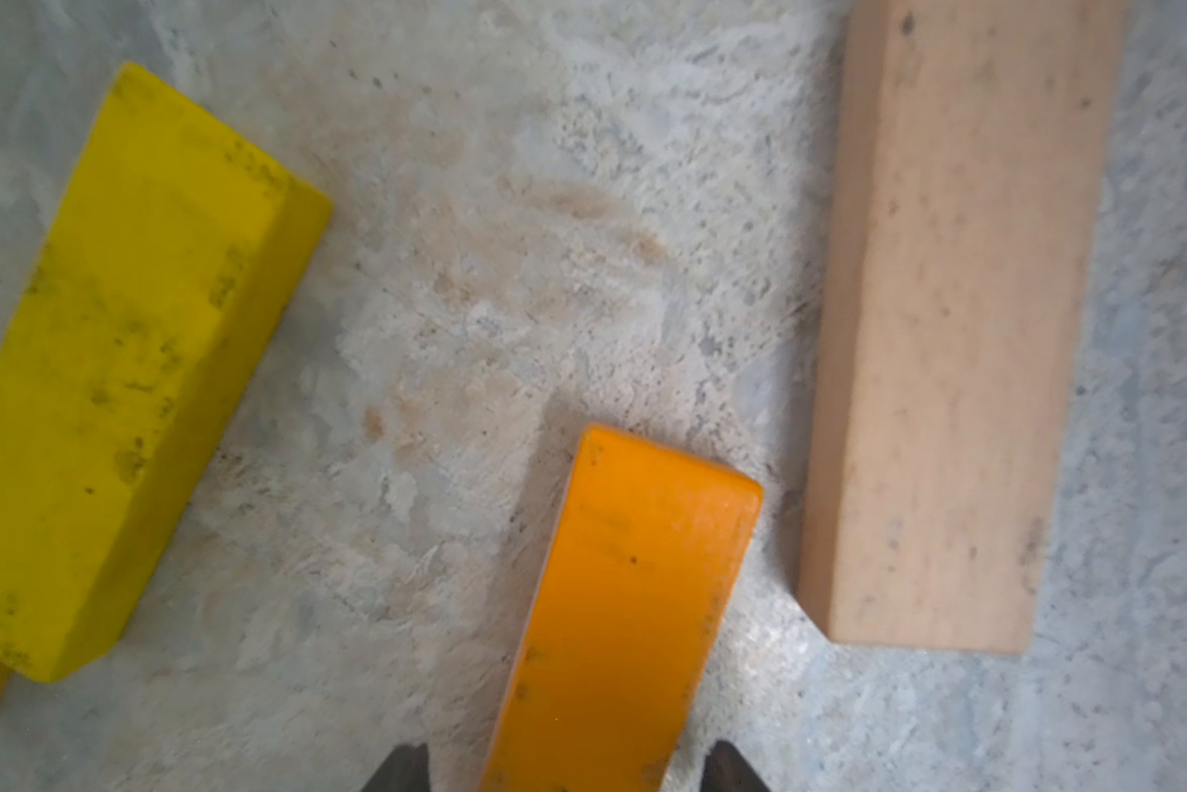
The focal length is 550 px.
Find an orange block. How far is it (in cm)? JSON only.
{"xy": [657, 510], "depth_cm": 8.2}
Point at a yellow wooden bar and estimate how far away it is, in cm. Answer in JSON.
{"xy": [183, 238], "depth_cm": 7.9}
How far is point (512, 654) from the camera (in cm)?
9.8
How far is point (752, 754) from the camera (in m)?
0.100
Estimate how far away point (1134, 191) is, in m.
0.084
